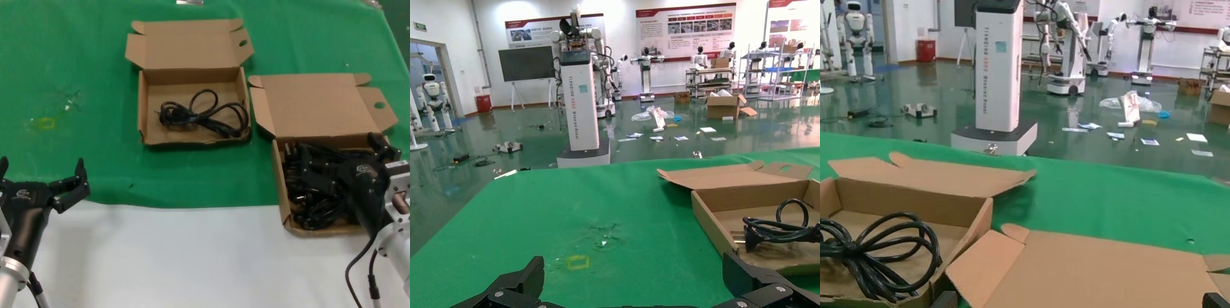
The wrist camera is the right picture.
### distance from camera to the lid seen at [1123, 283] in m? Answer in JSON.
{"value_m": 0.39}

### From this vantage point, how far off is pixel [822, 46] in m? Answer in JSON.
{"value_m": 5.26}

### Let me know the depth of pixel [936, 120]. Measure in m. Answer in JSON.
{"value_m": 3.95}

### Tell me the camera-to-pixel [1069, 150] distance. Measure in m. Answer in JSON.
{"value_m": 3.25}

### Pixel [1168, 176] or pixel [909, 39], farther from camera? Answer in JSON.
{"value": "pixel [909, 39]"}

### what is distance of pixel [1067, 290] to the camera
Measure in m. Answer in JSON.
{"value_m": 0.36}

